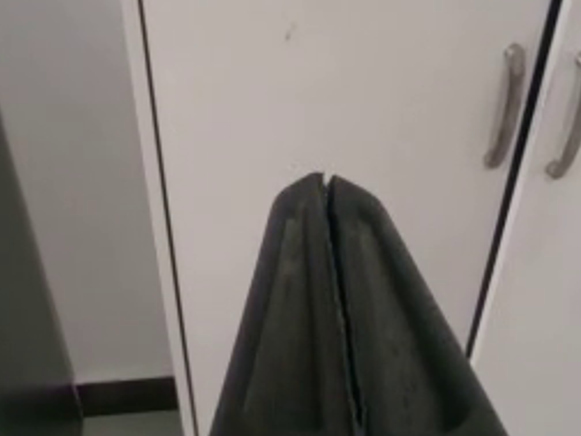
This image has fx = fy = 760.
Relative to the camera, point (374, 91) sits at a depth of 49.8 centimeters.
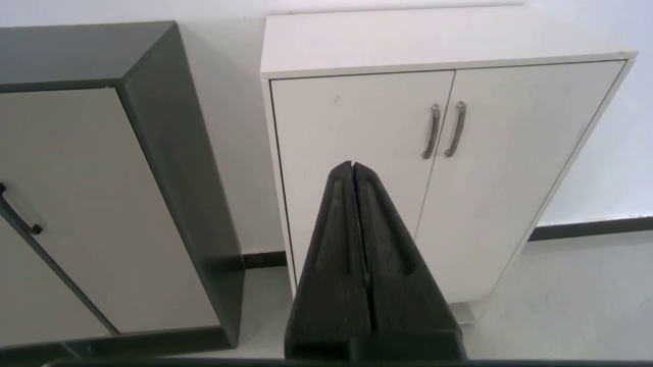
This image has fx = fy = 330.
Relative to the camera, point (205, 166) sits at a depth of 74.4 centimeters.
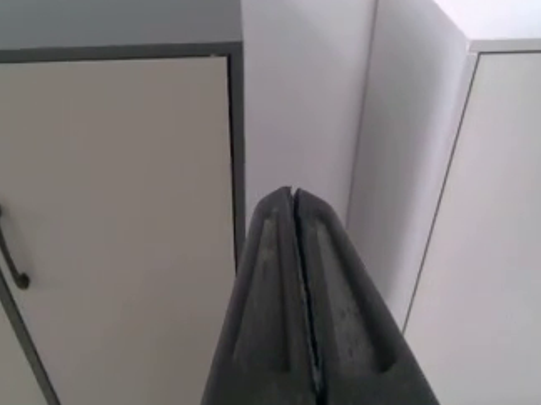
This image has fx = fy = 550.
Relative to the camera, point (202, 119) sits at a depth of 45.8 centimeters.
